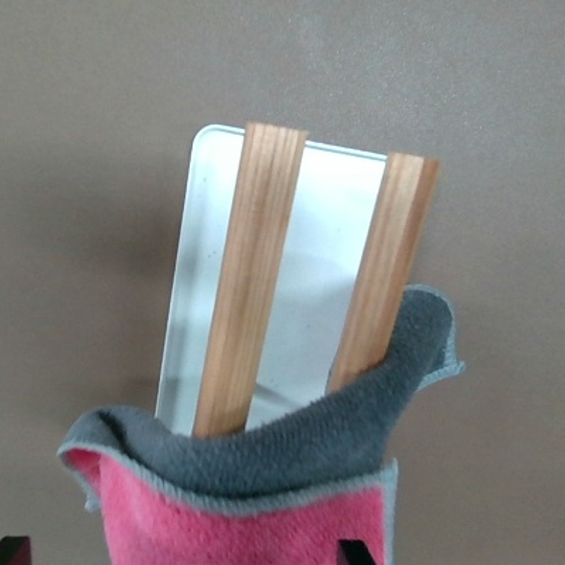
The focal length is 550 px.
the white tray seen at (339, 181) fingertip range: 0.168 metres
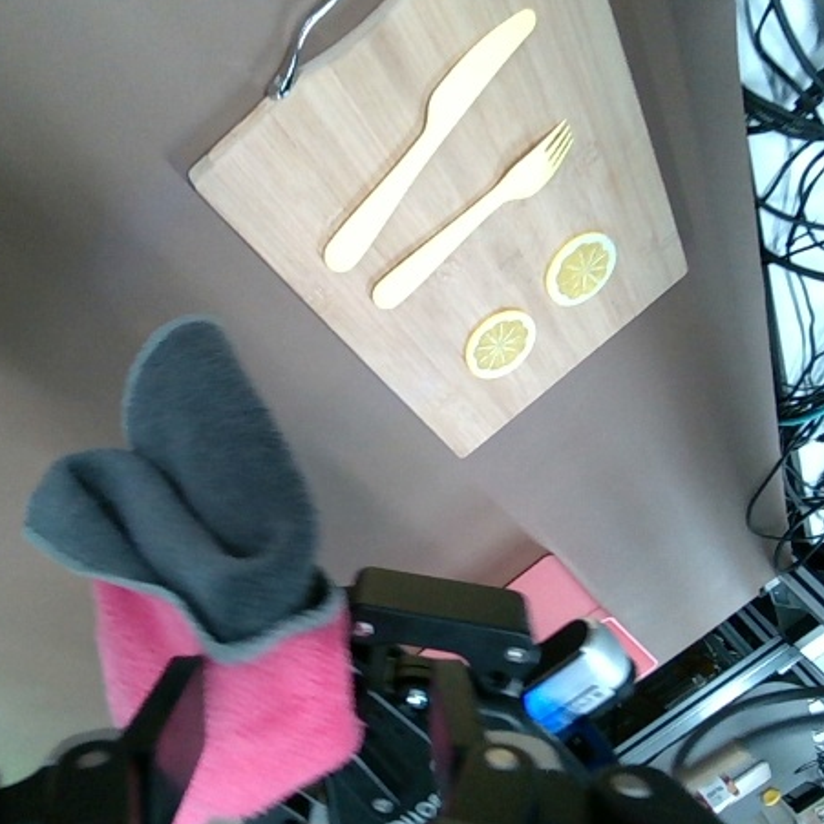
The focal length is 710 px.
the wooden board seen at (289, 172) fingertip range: 0.305 metres
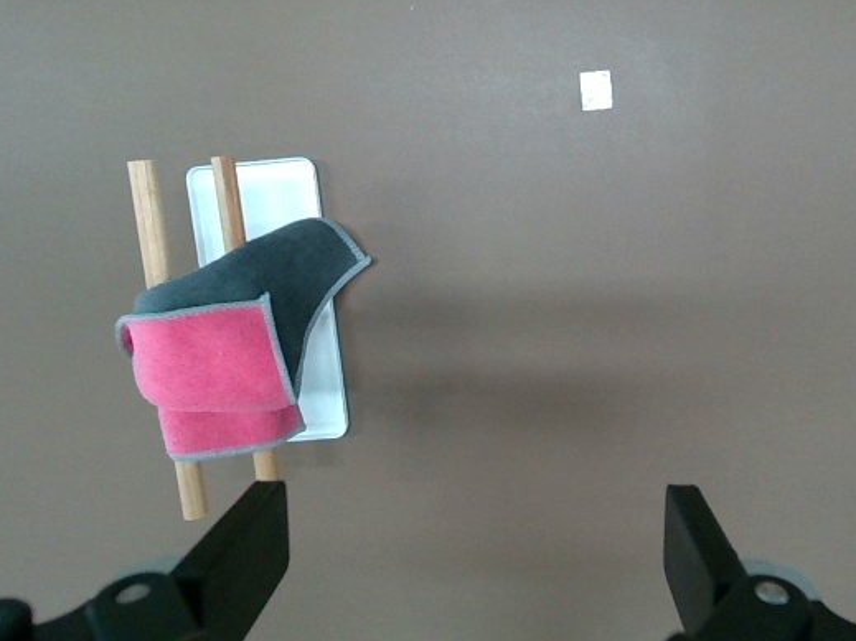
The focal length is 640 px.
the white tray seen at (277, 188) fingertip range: 0.421 metres
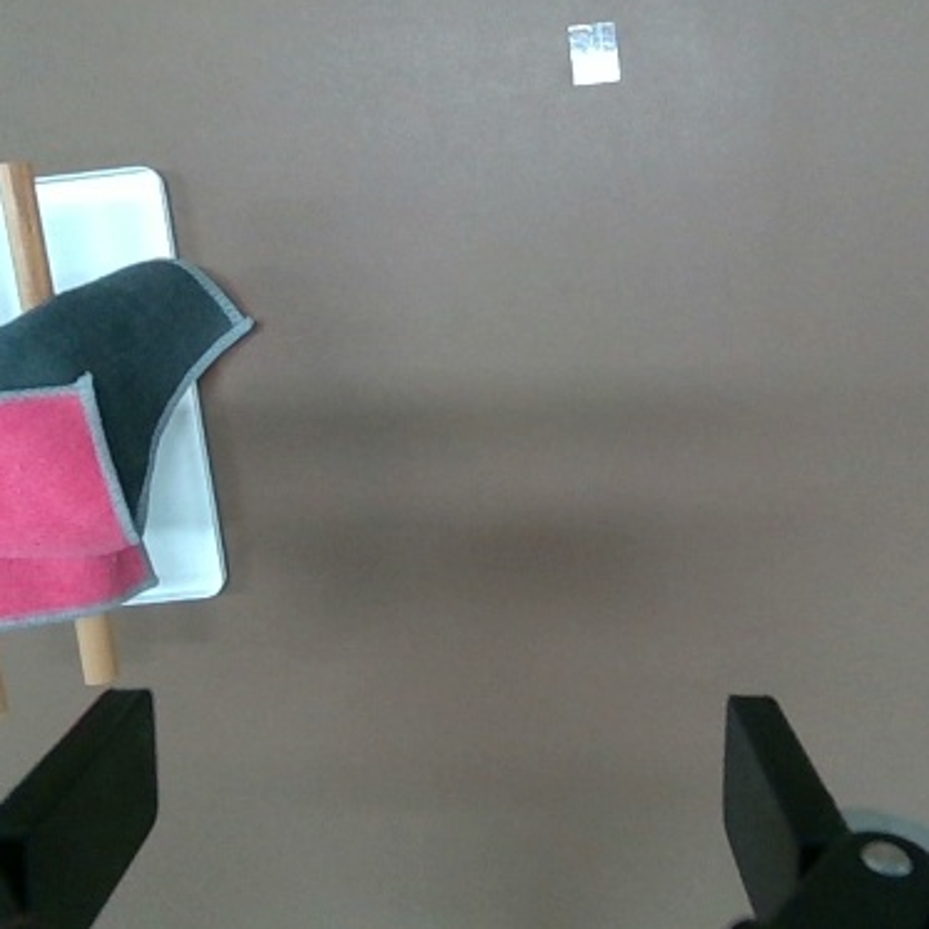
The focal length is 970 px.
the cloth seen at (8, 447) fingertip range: 0.308 metres
